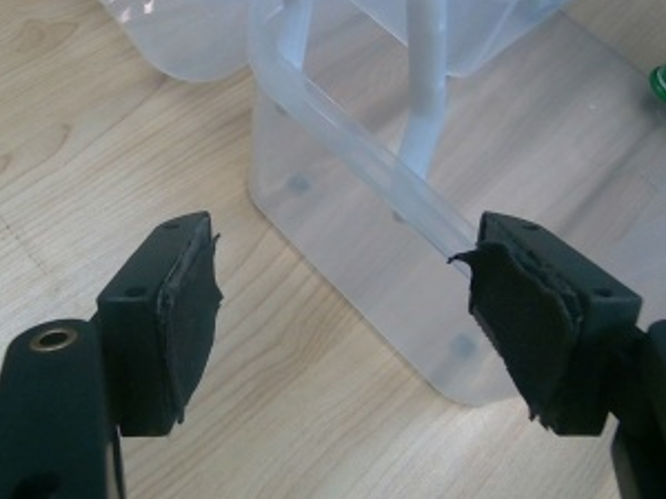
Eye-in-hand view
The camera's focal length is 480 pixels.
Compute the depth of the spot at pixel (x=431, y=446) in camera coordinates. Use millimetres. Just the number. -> 218
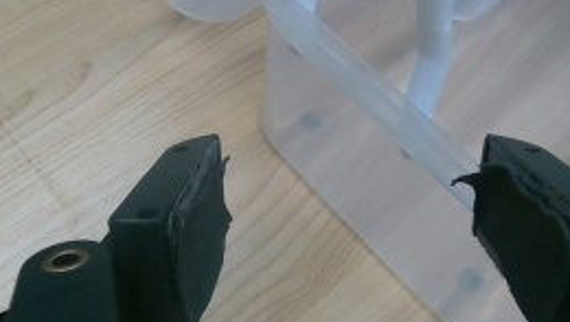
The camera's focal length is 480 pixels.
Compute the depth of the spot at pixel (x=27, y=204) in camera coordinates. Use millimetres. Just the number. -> 229
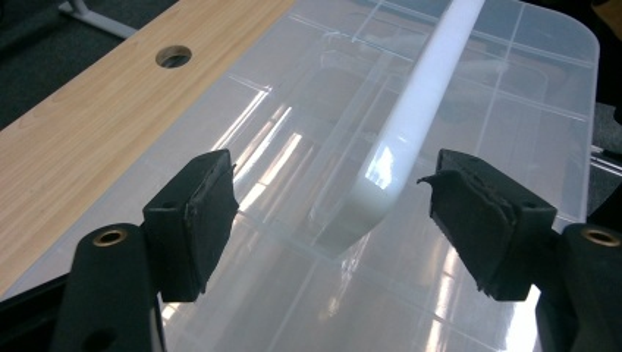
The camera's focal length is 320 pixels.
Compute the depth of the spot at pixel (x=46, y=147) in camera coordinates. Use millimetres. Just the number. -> 358
